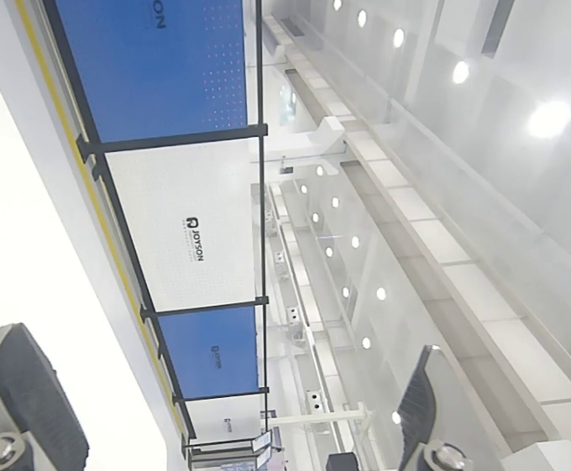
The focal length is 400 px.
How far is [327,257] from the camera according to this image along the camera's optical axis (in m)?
7.454

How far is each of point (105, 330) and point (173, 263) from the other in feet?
6.804

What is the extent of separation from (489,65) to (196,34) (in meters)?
3.603

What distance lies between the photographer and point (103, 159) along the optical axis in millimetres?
2268

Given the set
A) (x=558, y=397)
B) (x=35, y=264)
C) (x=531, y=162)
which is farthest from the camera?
(x=531, y=162)

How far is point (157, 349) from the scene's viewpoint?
3038mm

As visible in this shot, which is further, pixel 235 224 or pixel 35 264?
pixel 235 224

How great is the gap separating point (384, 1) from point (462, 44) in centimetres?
180.8

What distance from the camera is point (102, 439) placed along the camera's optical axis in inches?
20.00

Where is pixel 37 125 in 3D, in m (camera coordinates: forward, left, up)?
(1.839, 1.194, 0.533)

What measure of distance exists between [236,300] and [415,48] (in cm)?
440.1

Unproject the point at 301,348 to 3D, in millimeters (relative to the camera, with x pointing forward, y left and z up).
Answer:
(6370, -281, -1902)

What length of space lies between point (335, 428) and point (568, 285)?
11.438ft

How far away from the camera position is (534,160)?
414.9 cm

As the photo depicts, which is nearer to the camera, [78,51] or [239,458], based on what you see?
[78,51]

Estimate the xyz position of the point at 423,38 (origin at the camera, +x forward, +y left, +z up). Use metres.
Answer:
(5.549, -1.603, 2.293)

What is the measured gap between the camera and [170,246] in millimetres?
2570

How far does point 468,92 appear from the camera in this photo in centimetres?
494.0

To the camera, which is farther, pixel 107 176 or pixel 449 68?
pixel 449 68

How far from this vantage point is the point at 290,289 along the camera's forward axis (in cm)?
698.8

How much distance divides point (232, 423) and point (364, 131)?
4.827 m

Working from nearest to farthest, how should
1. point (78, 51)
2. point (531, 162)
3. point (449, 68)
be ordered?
point (78, 51) → point (531, 162) → point (449, 68)

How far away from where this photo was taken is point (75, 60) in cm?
212.5
